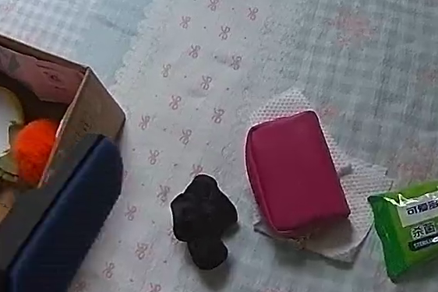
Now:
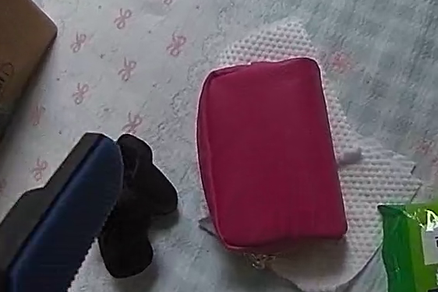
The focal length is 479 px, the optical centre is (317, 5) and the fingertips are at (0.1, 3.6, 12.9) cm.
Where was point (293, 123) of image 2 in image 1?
[307, 152]
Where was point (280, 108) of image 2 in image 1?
[298, 144]
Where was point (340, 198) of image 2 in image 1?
[343, 196]
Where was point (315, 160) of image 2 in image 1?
[324, 173]
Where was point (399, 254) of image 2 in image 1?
[385, 224]
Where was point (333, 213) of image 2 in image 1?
[340, 204]
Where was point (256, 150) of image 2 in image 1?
[288, 171]
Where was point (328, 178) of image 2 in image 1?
[334, 184]
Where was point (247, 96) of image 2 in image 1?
[275, 139]
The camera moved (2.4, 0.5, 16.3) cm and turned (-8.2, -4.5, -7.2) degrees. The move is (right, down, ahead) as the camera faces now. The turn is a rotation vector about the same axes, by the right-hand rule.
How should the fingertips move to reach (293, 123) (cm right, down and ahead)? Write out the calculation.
Same point in image 1: (307, 152)
Lens distortion: too large to triangulate
Depth by eye ≈ 24.0 cm
Right of the camera = (x - centre x) * depth / focal length = (293 - 317) * 24.0 / 479 = -1.2 cm
Down from the camera = (y - centre y) * depth / focal length = (123 - 5) * 24.0 / 479 = 5.9 cm
From the fingertips = (right, down, depth) - fingertips = (-1.2, 5.9, 24.0) - (0.1, 3.6, 12.9) = (-1.3, 2.3, 11.1) cm
Is that point where the fingertips would close? no
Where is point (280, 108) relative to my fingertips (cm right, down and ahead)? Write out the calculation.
Same point in image 1: (298, 144)
Lens distortion: small
Corrected for the turn = (298, 144) rotated by (8.2, 4.5, 7.2) degrees = (323, 71)
Disparity in x = 323 - 280 = 43 px
Pixels from centre = 323 - 317 = 6 px
Depth = (focal length * move right - pixels from centre * move ahead) / disparity = (479 * 2.4 - 6 * 16.3) / 43 = (1149.6 - 97.8) / 43 = 1051.8 / 43 = 24.5 cm
Right of the camera = (x - centre x) * depth / focal length = (280 - 317) * 24.5 / 479 = -1.9 cm
Down from the camera = (y - centre y) * depth / focal length = (108 - 5) * 24.5 / 479 = 5.3 cm
From the fingertips = (right, down, depth) - fingertips = (-1.9, 5.3, 24.5) - (0.1, 3.6, 12.9) = (-2.0, 1.7, 11.6) cm
Is that point where the fingertips would close? no
